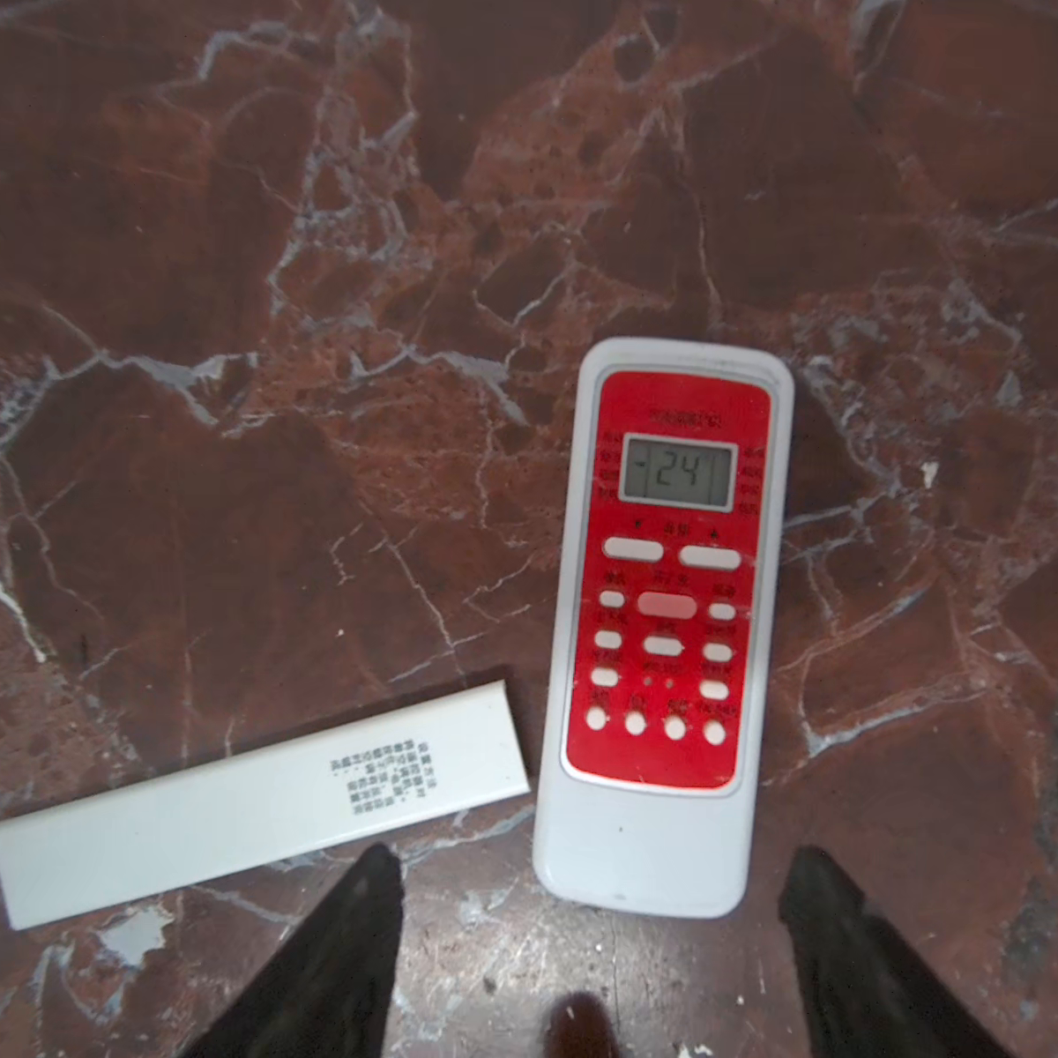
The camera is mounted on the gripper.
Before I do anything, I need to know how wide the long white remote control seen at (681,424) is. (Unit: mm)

53mm

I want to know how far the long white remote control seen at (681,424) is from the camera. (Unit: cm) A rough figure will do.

15cm

